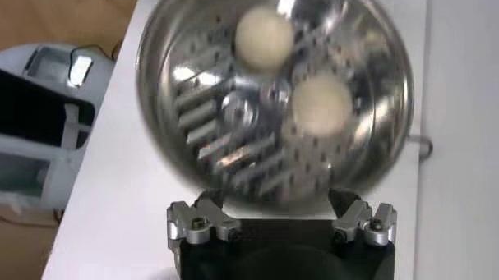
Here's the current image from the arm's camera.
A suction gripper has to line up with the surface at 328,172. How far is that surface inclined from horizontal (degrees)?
1 degree
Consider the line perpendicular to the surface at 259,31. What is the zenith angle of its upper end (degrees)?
22 degrees
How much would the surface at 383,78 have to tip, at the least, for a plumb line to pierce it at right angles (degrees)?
83 degrees
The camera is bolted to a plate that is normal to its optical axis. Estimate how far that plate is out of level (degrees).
12 degrees
